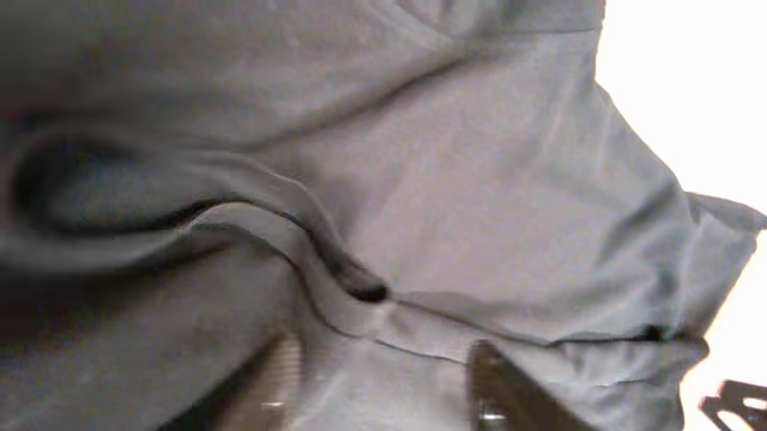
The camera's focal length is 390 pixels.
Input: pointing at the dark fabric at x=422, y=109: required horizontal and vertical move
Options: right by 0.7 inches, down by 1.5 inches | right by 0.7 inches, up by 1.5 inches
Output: right by 0.7 inches, up by 1.5 inches
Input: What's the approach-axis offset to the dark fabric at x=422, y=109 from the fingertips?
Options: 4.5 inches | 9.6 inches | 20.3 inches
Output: 4.5 inches
